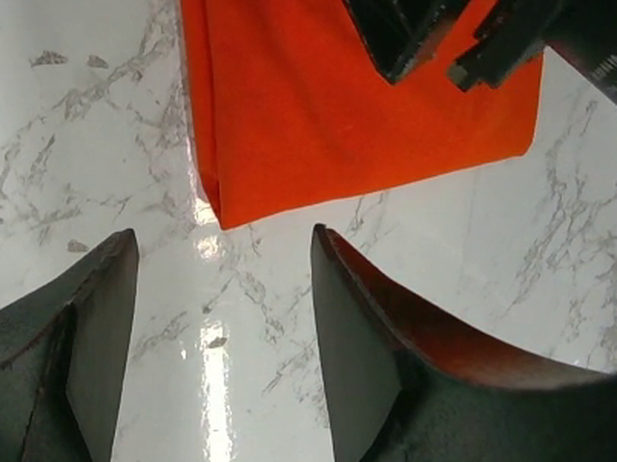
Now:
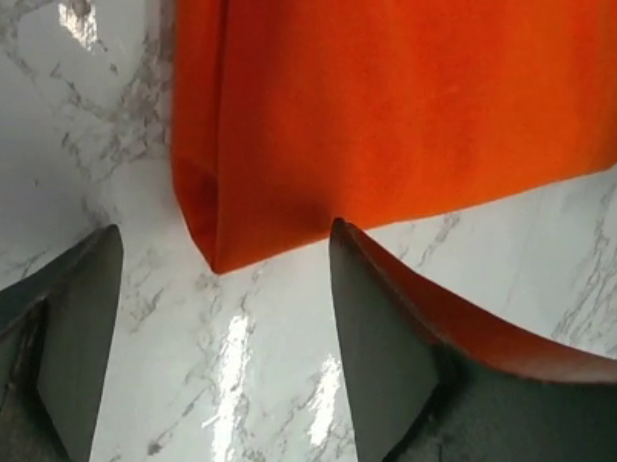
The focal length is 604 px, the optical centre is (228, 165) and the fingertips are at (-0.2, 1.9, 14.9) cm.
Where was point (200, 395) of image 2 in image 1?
[230, 279]
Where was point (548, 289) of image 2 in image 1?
[509, 223]
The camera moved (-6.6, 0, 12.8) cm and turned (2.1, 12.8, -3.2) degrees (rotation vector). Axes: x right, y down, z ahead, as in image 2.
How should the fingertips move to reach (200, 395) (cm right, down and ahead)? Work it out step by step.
In image 1: (230, 279)
Lens distortion: small
Corrected for the turn = (230, 279) rotated by (-2.1, -12.8, 3.2) degrees = (85, 302)
Disparity in x = 85 - 200 = -115 px
Pixels from centre = 85 - 228 = -143 px
Depth = (focal length · move right - pixels from centre · move ahead) / disparity = (604 · (-6.6) - (-143) · 12.8) / (-115) = (-3986.4 - (-1830.4)) / (-115) = -2156 / (-115) = 18.7 cm
Right of the camera = (x - centre x) · depth / focal length = (200 - 228) · 18.7 / 604 = -0.9 cm
Down from the camera = (y - centre y) · depth / focal length = (395 - 165) · 18.7 / 604 = 7.1 cm
From the fingertips = (right, down, depth) - fingertips = (-0.9, 7.1, 18.7) - (-0.2, 1.9, 14.9) = (-0.7, 5.2, 3.8) cm
If I closed now, would that point be between the fingertips? no
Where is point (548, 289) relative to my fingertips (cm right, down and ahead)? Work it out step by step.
In image 1: (509, 223)
Lens distortion: small
Corrected for the turn = (509, 223) rotated by (-2.1, -12.8, 3.2) degrees = (355, 251)
Disparity in x = 355 - 548 = -193 px
Pixels from centre = 355 - 228 = 127 px
Depth = (focal length · move right - pixels from centre · move ahead) / disparity = (604 · (-6.6) - 127 · 12.8) / (-193) = (-3986.4 - 1625.6) / (-193) = -5612 / (-193) = 29.1 cm
Right of the camera ≈ 15.6 cm
Down from the camera ≈ 6.0 cm
From the fingertips = (right, down, depth) - fingertips = (15.6, 6.0, 29.1) - (-0.2, 1.9, 14.9) = (15.8, 4.1, 14.2) cm
If I closed now, would that point be between the fingertips? no
